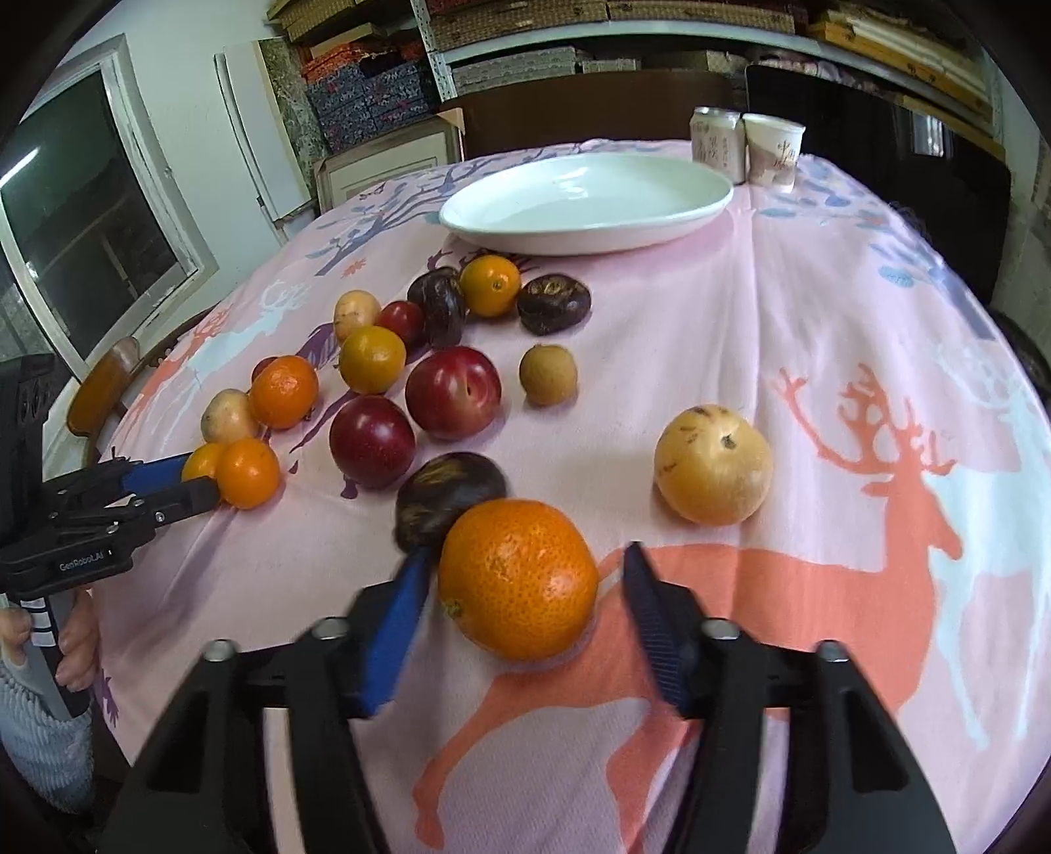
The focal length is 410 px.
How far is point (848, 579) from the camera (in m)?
0.102
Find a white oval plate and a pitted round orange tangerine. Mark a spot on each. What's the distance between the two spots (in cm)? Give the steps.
White oval plate: pixel (498, 239), depth ~ 24.9 cm
Pitted round orange tangerine: pixel (518, 579), depth ~ 9.4 cm
Offset across the image ~ 17.4 cm
Depth offset = 24.9 - 9.4 = 15.5 cm
Straight-line distance = sqrt(offset across the image**2 + depth offset**2) = sqrt(17.4**2 + 15.5**2) = 23.3 cm
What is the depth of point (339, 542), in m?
0.157
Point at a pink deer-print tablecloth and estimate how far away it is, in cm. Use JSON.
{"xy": [755, 342], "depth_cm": 18.0}
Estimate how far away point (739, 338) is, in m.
0.185
